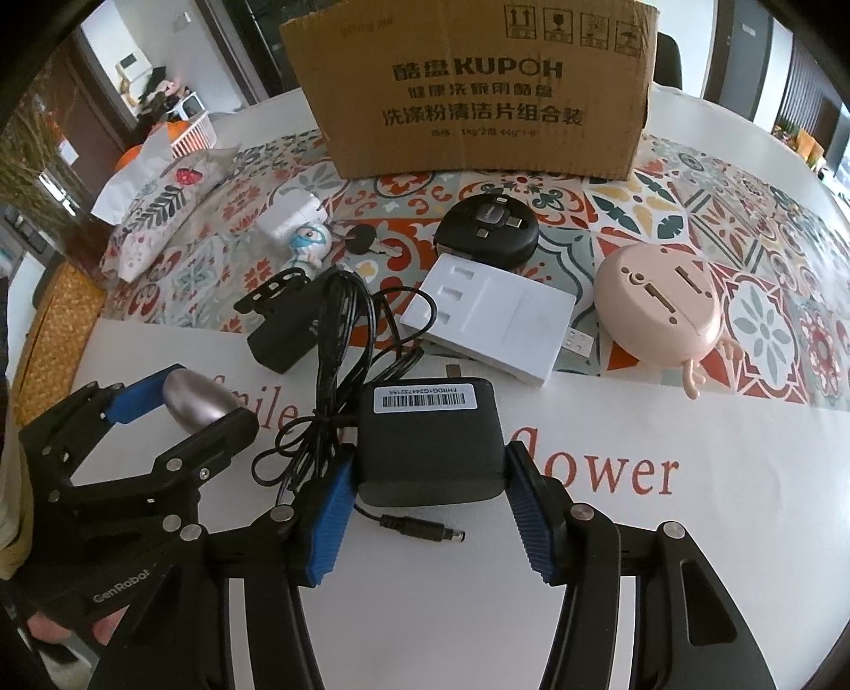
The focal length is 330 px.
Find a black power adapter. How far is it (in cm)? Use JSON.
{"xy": [431, 441], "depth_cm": 11.0}
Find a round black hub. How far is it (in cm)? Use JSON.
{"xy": [489, 231], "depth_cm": 15.9}
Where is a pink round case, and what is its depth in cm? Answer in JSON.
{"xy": [659, 303], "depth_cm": 11.7}
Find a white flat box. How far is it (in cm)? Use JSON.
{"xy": [494, 324], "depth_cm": 14.8}
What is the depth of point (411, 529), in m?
0.13
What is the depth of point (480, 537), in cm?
12.8
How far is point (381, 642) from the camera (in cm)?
11.3
